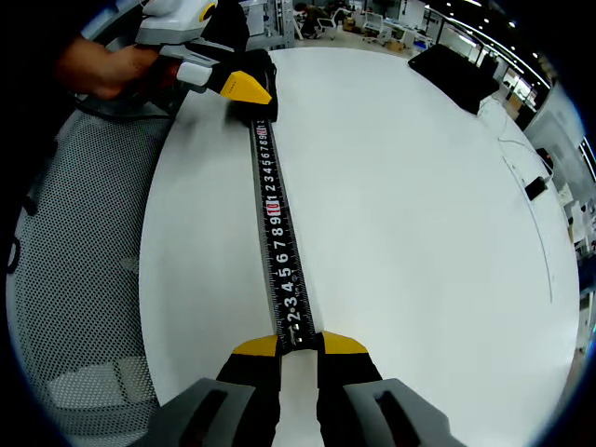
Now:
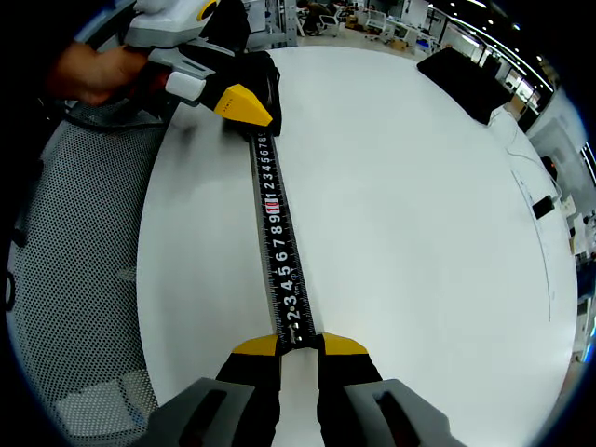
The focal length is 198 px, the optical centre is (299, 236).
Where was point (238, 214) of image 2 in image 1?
[238, 189]
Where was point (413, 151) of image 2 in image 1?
[402, 137]
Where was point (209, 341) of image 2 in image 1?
[203, 306]
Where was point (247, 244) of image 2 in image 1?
[244, 214]
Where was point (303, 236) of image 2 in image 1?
[296, 206]
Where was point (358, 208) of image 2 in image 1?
[347, 182]
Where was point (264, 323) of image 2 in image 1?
[258, 286]
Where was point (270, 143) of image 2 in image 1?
[268, 129]
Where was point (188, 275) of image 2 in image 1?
[188, 243]
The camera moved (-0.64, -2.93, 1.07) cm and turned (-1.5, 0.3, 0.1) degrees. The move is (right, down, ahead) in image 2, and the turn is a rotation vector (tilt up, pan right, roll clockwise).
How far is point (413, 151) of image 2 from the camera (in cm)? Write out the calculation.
In image 1: (402, 137)
Lens distortion: too large to triangulate
Estimated depth ≈ 18.2 cm
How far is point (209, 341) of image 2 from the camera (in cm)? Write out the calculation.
In image 1: (203, 306)
Lens distortion: too large to triangulate
Estimated depth ≈ 12.5 cm
